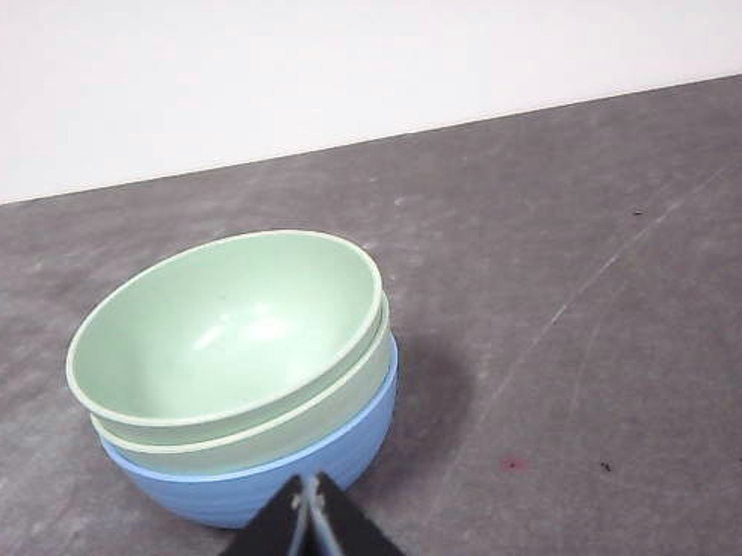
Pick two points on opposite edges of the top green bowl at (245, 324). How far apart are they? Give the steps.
Actual span ~ 12.7 cm
Opposite edges: (76, 395), (378, 275)
Span in pixels = sqrt((378 - 76)**2 + (395 - 275)**2) = 325 px
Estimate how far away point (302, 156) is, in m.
0.752
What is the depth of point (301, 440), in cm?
25.1
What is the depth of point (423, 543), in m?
0.275
